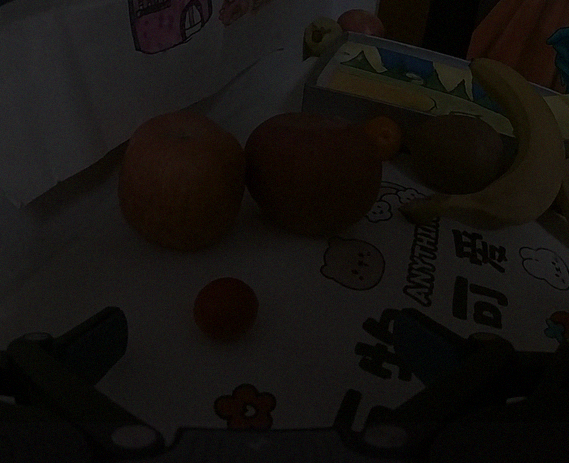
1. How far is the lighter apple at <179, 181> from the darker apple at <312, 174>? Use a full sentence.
distance from the lighter apple at <179, 181> to the darker apple at <312, 174> is roughly 6.0 centimeters
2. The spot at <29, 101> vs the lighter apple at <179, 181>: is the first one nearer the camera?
Yep.
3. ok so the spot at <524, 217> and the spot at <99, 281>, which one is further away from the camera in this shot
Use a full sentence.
Of the spot at <524, 217> and the spot at <99, 281>, the more distant from the viewpoint is the spot at <524, 217>.
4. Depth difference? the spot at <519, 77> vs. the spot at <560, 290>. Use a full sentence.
Seen from the camera, the spot at <519, 77> lies further off than the spot at <560, 290> by about 5.9 centimeters.
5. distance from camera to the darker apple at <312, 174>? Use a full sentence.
From where the picture was taken, the darker apple at <312, 174> is about 19.4 centimeters away.
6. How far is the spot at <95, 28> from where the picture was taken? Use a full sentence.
Seen from the camera, the spot at <95, 28> lies at a depth of 16.0 centimeters.
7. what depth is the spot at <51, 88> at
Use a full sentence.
The scene depth at the spot at <51, 88> is 14.5 centimeters.
